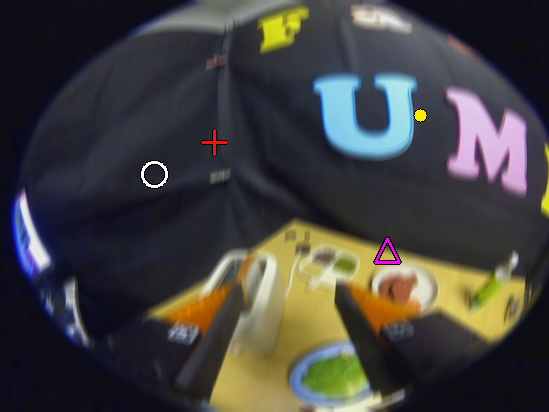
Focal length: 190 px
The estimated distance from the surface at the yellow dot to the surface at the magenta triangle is 50.3 centimetres.
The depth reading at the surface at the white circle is 59.4 centimetres.
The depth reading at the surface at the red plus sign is 76.7 centimetres.
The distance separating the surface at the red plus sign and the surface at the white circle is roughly 30.9 centimetres.
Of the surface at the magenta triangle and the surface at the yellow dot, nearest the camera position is the surface at the yellow dot.
